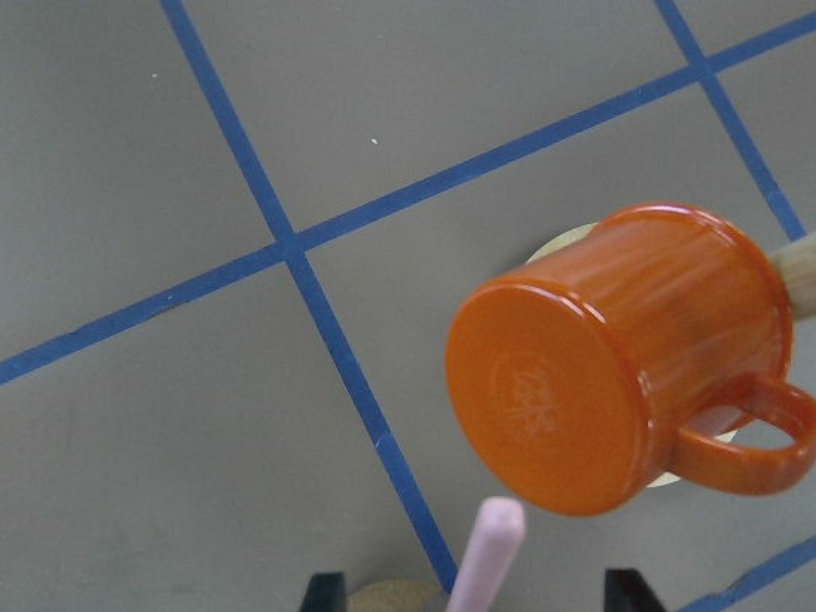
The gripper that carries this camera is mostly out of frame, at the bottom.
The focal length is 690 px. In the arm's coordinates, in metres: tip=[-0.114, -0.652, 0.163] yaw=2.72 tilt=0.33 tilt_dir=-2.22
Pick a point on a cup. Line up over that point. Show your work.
Cup: pixel (602, 360)
Spot straight below the gripper: (473, 605)
Error right in the image: about 0.030 m
Error up in the image: about 0.054 m
Image right, in the arm's axes = (cos(yaw), sin(yaw)) = (cos(2.72), sin(2.72)) = (-0.912, 0.409)
Image up, in the arm's axes = (-sin(yaw), cos(yaw)) = (-0.409, -0.912)
Move = error right * image right + error up * image up = 0.030 * (-0.912, 0.409) + 0.054 * (-0.409, -0.912) = (-0.049, -0.037) m
New position = tip + move = (-0.114, -0.652) + (-0.049, -0.037) = (-0.163, -0.689) m
Distance to move = sqrt((-0.049)^2 + (-0.037)^2) = 0.061 m
Lined up to begin with (within 0.02 m)? 0.061 >= 0.02, so no
